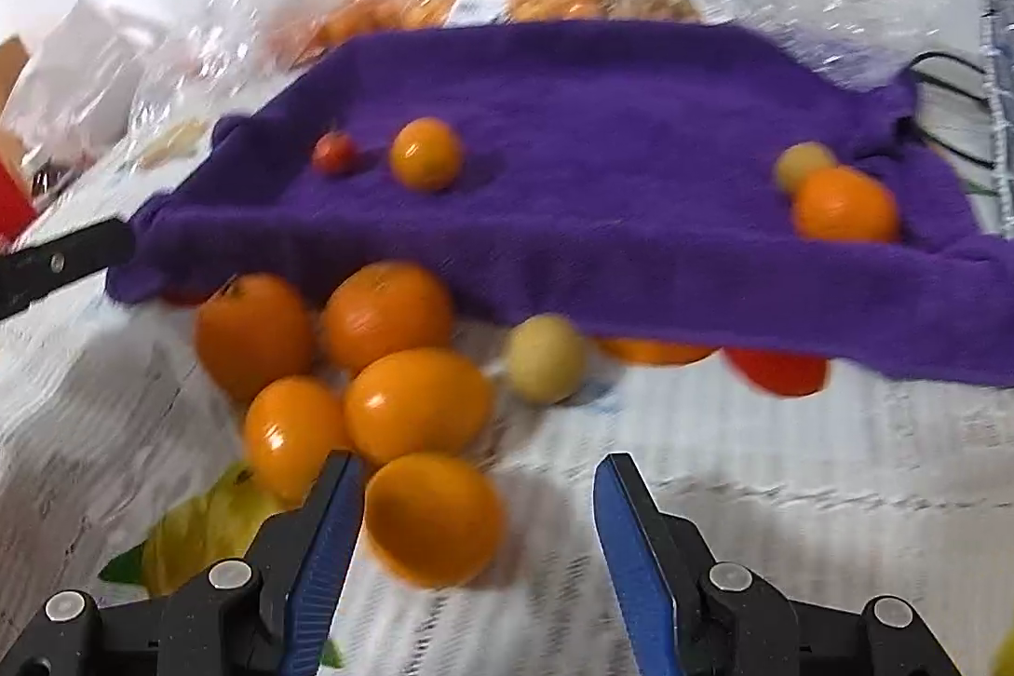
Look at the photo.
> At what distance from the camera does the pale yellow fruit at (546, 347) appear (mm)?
160 millimeters
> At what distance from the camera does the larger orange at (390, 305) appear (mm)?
169 millimeters
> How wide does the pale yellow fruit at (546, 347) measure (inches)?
0.9 inches
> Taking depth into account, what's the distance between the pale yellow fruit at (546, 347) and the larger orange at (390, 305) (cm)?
4.7 centimeters
